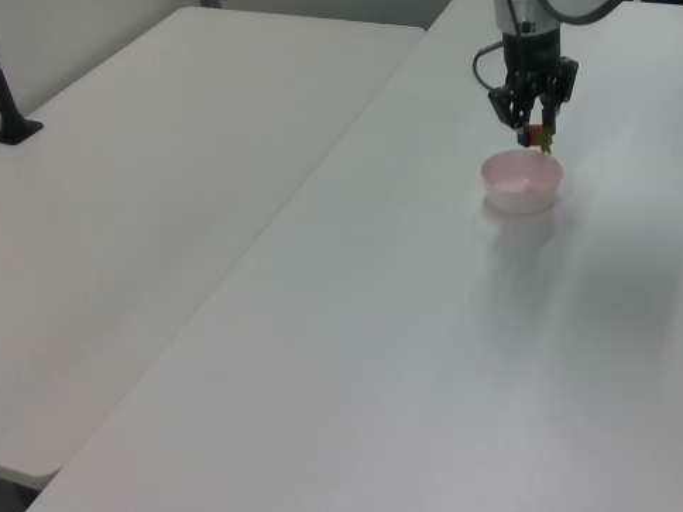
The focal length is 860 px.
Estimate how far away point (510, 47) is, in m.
1.102
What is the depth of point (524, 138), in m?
1.191
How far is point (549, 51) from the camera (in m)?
1.095
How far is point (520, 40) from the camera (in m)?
1.086
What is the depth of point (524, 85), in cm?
113.6
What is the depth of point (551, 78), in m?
1.145
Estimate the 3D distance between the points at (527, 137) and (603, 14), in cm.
27.5
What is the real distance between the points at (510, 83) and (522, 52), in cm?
5.2
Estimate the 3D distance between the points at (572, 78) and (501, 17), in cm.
15.9
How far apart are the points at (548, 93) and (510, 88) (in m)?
0.070
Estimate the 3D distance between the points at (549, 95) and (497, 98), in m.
0.084
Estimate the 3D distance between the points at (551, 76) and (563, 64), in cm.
3.8
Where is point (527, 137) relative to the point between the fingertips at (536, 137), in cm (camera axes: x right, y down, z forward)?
-1.8, 0.3, -2.7
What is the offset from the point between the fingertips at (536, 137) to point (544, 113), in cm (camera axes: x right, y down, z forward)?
0.9, -3.3, -0.5
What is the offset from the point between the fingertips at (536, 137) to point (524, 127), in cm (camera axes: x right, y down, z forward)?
-2.3, -1.0, -3.4
